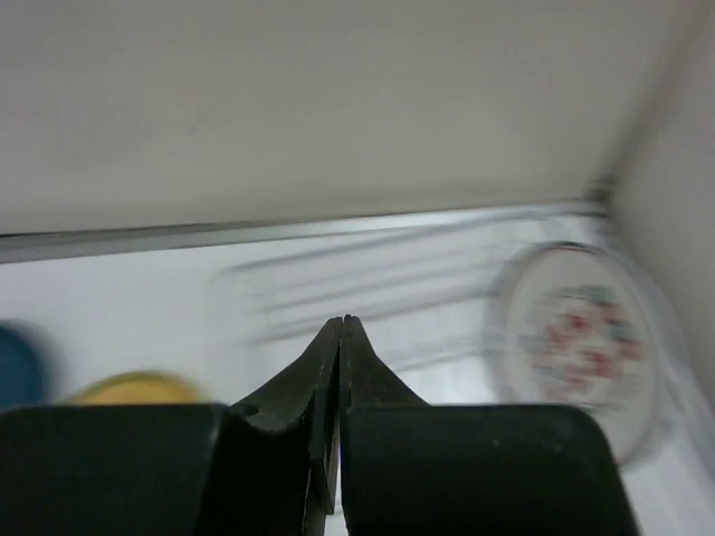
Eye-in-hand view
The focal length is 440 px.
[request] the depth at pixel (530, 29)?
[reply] Its depth is about 40.5 cm.
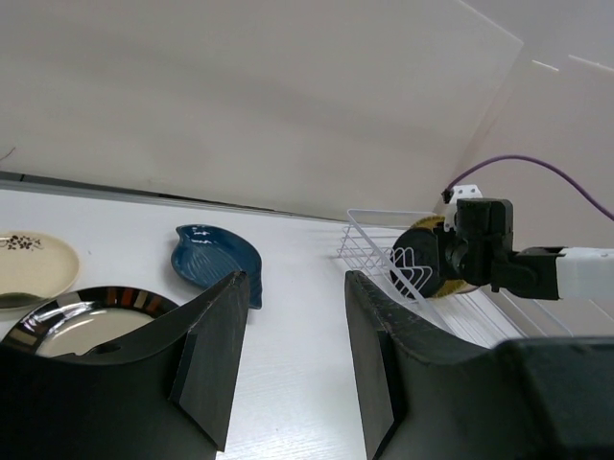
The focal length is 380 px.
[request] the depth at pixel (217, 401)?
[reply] Its depth is about 10.1 cm.
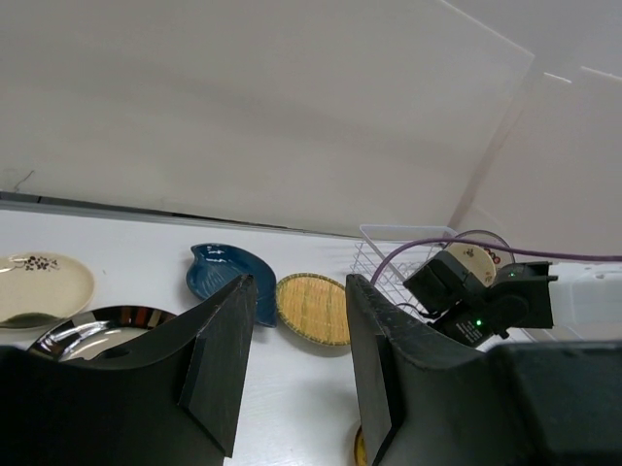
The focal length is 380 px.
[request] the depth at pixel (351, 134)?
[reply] Its depth is about 85.4 cm.
